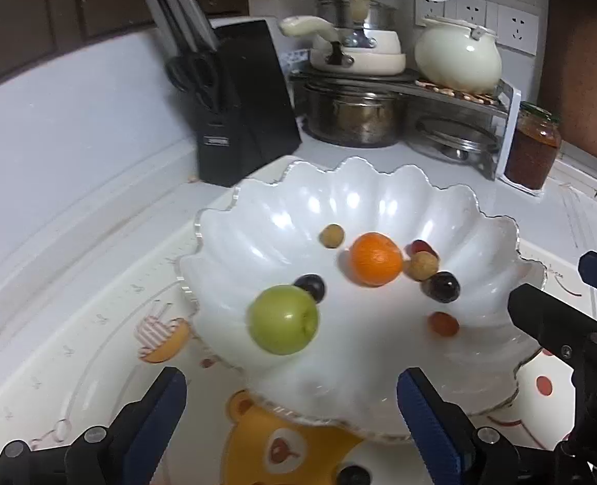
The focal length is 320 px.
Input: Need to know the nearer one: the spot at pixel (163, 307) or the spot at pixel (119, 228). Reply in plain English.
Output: The spot at pixel (163, 307) is closer.
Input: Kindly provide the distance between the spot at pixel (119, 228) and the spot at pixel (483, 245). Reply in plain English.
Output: Close to 43.6 centimetres.
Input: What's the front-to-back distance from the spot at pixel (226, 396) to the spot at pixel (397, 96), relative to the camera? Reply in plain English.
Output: It's 29.2 centimetres deeper.
